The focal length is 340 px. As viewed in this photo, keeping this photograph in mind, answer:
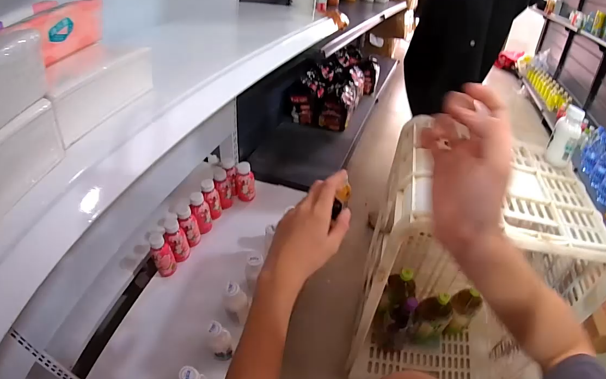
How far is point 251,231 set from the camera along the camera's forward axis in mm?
916

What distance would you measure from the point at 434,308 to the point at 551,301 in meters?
0.54

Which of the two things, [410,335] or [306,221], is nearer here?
[306,221]

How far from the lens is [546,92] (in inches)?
78.55

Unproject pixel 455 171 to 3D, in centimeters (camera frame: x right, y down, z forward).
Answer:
(13.1, -1.5, 26.9)

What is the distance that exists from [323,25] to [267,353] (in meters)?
0.61

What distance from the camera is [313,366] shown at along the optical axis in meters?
0.78

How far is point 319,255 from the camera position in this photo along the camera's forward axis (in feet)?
1.32

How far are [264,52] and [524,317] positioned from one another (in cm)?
47.6

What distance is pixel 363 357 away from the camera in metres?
0.79

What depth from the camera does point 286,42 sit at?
0.53m

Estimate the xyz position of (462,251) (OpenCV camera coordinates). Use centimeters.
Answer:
(12.9, 5.2, 25.0)

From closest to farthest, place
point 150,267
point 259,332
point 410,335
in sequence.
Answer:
point 259,332, point 410,335, point 150,267

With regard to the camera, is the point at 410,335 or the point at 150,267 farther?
the point at 150,267

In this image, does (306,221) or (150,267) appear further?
(150,267)

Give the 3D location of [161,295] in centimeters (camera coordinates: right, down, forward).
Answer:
(-37.1, 26.6, 77.9)

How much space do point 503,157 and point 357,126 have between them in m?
1.24

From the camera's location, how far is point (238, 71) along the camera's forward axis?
40.8 cm

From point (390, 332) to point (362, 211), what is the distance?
0.50m

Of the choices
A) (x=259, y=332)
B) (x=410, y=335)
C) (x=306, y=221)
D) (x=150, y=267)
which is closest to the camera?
(x=259, y=332)

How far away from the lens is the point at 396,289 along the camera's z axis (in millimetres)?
811

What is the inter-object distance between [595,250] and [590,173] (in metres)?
1.42

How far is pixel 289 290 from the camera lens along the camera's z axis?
379 millimetres
